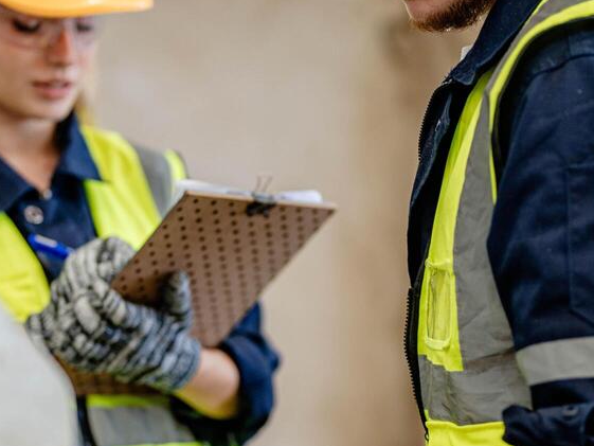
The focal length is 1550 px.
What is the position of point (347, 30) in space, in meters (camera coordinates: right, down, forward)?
(0.13, -0.48, 3.91)

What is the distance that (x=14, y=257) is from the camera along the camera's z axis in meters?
2.03

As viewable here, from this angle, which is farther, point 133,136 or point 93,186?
point 133,136

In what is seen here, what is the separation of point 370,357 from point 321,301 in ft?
0.70

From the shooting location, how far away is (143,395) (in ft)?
6.78

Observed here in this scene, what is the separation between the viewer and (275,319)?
3755 mm

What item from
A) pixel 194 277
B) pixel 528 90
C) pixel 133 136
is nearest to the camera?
pixel 528 90

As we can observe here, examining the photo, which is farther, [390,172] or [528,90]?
[390,172]

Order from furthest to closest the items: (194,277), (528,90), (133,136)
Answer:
(133,136) → (194,277) → (528,90)

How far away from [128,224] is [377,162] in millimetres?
1829

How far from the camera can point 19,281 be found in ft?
6.63

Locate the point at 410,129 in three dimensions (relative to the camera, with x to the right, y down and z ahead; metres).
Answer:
(0.29, -0.24, 3.99)

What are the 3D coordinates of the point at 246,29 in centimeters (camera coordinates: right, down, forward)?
(-12, -46, 374)

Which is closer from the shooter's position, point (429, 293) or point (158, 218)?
point (429, 293)

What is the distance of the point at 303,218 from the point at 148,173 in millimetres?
368

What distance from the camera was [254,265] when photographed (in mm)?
2030

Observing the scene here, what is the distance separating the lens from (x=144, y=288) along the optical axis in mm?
1962

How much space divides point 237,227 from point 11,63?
43 cm

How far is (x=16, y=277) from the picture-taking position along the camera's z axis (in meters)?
2.02

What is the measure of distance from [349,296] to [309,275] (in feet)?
0.44

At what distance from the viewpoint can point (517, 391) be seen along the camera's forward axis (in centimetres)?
131

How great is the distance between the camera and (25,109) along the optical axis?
2.11 metres

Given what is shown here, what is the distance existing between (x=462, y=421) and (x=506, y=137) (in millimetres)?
251
